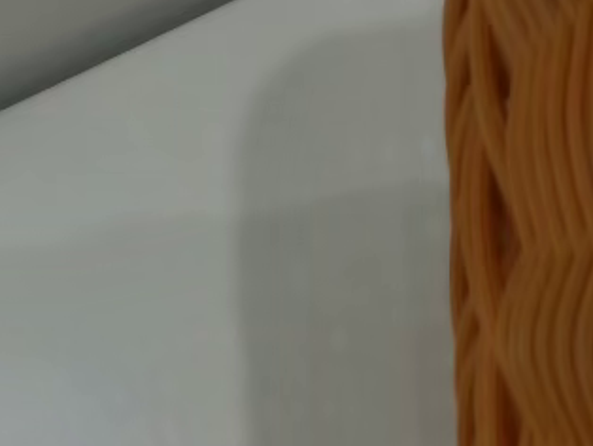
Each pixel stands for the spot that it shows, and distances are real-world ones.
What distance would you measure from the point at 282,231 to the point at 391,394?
5.6 cm

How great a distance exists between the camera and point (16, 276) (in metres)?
0.33

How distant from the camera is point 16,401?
0.31 meters

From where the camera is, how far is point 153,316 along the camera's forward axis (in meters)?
0.33

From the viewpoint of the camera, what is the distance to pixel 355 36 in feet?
1.17

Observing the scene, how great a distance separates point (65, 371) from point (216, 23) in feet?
0.38

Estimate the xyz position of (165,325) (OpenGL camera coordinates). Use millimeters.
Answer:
(-37, -29, -324)

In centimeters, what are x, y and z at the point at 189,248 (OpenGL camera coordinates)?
(-3.1, -0.7, -33.2)

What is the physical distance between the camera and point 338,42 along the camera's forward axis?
0.36 metres

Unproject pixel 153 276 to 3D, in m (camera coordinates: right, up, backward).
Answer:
(-0.041, -0.015, -0.329)

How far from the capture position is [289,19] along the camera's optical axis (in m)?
0.36

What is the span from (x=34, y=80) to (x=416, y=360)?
14.4cm

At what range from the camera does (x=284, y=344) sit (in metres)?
0.33

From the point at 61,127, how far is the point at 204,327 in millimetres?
75

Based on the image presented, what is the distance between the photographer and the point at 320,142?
0.35 meters

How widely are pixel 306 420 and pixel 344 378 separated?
16 millimetres

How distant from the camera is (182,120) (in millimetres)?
346
